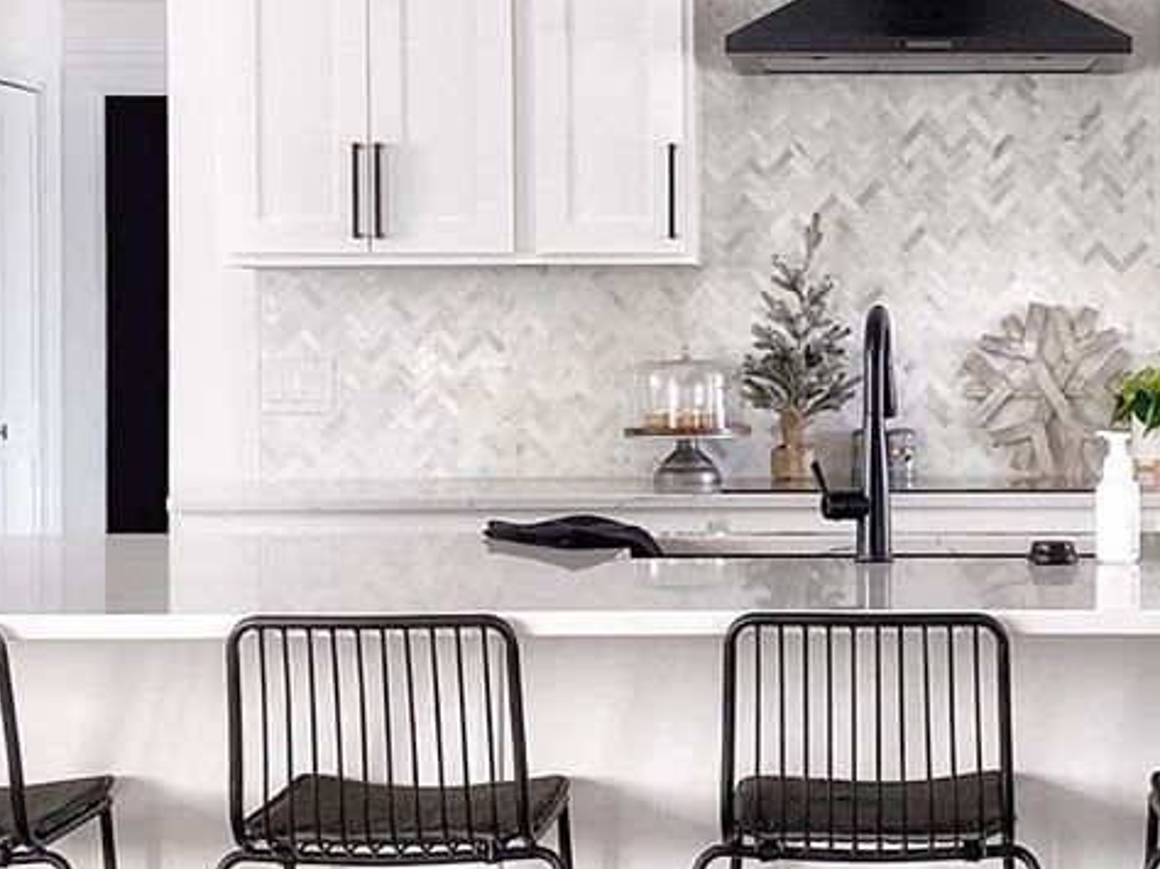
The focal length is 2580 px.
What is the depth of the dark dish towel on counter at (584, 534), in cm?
412.9
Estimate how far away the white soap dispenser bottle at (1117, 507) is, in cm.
394.1
